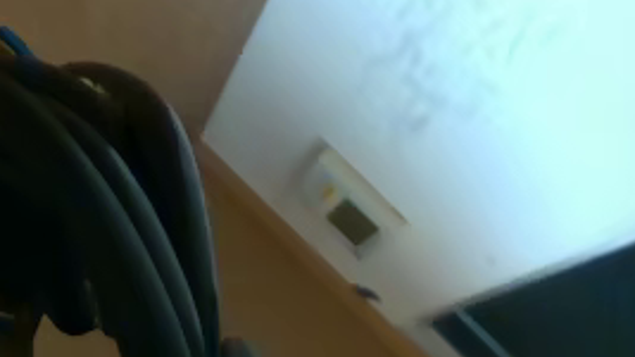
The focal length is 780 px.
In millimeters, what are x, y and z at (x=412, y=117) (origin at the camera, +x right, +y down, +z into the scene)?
(86, -58, 742)

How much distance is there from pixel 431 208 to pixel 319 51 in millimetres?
202

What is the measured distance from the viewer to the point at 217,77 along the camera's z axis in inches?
33.66

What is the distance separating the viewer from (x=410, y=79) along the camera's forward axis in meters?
0.71

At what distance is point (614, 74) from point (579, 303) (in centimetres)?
34.5

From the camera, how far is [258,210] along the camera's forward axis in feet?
3.54

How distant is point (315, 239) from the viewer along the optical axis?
105.0cm

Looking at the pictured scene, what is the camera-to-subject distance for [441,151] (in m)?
0.75

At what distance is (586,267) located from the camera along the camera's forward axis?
79.8cm

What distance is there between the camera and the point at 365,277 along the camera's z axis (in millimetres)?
1035

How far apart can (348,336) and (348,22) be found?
49.5 centimetres

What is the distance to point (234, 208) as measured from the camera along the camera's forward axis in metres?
1.07

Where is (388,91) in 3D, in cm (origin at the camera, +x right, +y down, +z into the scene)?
(6.4, -8.3, 73.7)

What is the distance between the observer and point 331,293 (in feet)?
3.52

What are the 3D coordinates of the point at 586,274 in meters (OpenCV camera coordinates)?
(0.256, 0.091, 0.805)

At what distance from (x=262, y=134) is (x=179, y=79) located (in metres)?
0.24
